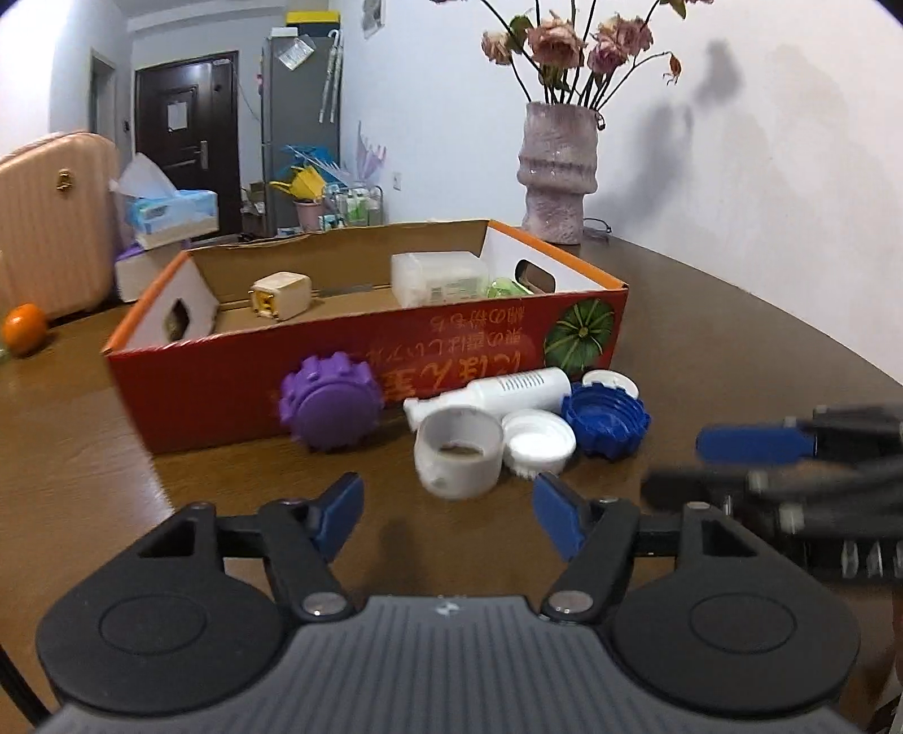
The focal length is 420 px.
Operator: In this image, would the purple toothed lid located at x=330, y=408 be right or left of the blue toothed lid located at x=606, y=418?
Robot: left
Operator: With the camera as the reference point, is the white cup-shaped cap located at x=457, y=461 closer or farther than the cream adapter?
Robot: closer
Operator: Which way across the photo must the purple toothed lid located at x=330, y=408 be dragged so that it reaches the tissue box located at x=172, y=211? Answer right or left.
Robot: left
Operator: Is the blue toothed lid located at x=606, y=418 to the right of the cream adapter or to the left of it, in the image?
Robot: right
